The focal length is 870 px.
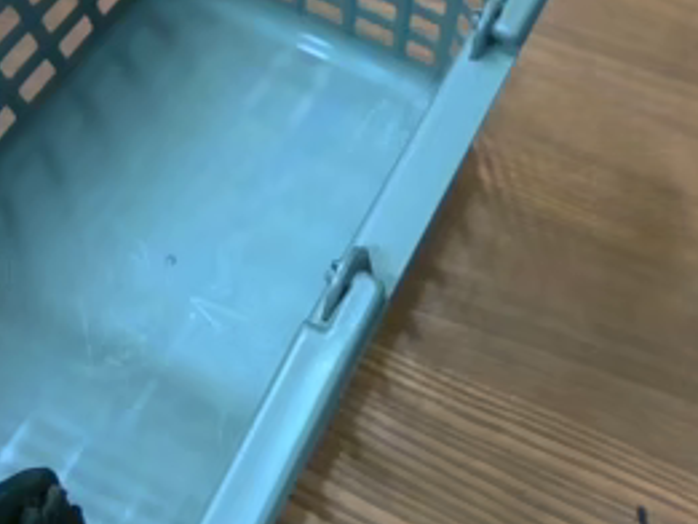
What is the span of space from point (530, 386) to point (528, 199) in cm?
12.4

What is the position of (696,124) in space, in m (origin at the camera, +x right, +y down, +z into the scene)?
(0.242, -0.096, 0.572)

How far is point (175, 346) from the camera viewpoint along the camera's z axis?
0.493m

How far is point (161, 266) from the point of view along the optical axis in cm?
51.0

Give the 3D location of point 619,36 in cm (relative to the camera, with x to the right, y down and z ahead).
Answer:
(19.6, -16.5, 60.3)

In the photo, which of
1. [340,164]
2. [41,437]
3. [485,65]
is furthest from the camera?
[340,164]

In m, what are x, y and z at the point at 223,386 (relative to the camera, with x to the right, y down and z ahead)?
(-0.064, 0.065, 0.484)

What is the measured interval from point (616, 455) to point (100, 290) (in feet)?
0.991

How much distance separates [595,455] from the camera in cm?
48.9

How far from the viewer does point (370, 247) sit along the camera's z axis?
0.244 meters

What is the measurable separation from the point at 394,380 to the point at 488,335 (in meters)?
0.062

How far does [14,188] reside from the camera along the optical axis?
52.4 cm

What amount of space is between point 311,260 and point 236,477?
298mm

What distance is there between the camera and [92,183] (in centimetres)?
52.7

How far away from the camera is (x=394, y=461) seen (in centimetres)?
49.4

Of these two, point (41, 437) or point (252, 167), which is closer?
point (41, 437)

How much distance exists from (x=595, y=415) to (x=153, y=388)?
0.244m

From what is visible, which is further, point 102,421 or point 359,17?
point 359,17

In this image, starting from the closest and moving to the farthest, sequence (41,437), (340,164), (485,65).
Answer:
(485,65) → (41,437) → (340,164)

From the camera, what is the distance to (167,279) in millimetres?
506

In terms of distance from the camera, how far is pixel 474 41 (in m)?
0.264

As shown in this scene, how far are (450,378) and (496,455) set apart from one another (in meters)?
0.051

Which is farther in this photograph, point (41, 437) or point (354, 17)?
point (354, 17)
